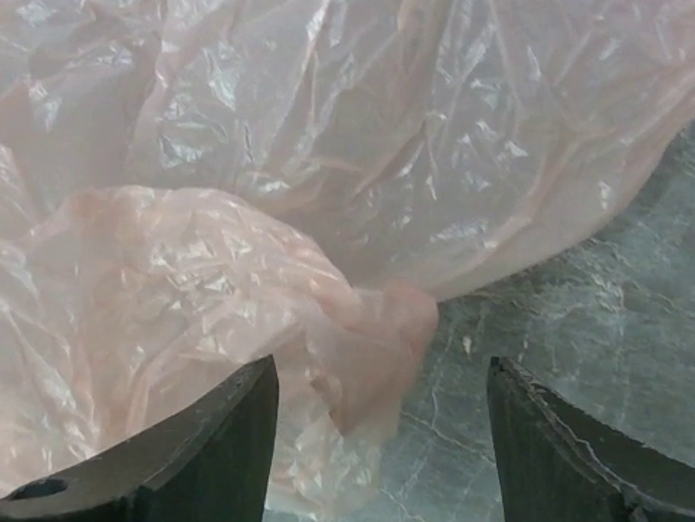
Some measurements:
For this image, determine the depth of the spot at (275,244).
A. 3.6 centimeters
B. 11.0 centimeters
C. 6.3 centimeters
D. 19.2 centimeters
D.
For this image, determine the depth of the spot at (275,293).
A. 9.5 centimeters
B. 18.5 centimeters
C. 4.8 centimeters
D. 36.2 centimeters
B.
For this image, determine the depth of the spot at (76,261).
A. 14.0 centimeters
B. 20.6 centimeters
B.
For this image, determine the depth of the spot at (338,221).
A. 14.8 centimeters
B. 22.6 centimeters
B.
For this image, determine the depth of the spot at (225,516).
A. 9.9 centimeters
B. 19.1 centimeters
A.
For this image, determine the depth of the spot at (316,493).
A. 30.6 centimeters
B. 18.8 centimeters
B.
